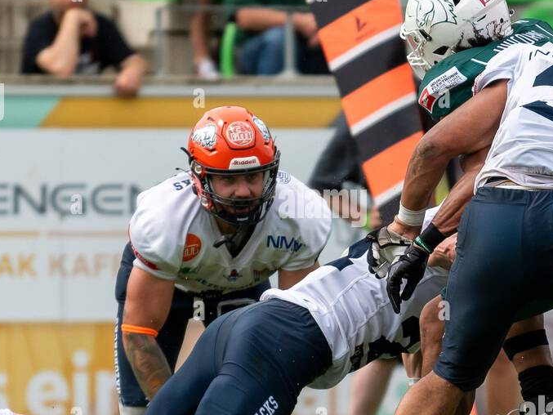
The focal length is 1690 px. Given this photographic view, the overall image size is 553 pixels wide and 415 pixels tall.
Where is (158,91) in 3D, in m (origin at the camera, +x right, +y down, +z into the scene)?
(-0.78, -0.76, 11.15)

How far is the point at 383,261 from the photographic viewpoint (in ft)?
20.5

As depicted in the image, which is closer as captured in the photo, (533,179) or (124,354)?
(533,179)

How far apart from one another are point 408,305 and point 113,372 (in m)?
4.83

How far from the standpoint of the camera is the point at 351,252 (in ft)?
21.2

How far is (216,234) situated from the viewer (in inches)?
273

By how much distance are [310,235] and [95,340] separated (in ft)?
13.6

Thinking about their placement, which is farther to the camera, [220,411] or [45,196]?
[45,196]

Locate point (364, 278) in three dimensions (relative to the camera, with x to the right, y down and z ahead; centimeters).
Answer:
(33, 26, 629)

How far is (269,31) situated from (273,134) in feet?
2.37

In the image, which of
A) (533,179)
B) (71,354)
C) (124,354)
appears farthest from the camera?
(71,354)

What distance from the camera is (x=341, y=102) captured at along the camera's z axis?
10298 millimetres

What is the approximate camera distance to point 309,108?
11.1 metres

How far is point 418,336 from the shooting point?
6.44 m

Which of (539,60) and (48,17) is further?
(48,17)

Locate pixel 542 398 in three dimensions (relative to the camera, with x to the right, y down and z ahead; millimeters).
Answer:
(1032, 739, 6530)

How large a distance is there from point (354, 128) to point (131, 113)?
7.01 feet

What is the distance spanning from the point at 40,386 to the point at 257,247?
4.17 metres

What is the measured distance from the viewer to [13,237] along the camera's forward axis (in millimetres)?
10892

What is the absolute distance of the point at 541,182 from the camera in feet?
18.7

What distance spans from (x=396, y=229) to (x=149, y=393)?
4.82ft

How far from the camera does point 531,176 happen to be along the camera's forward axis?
5713 millimetres

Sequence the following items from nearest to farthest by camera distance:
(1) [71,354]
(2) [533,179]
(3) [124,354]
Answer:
(2) [533,179] → (3) [124,354] → (1) [71,354]
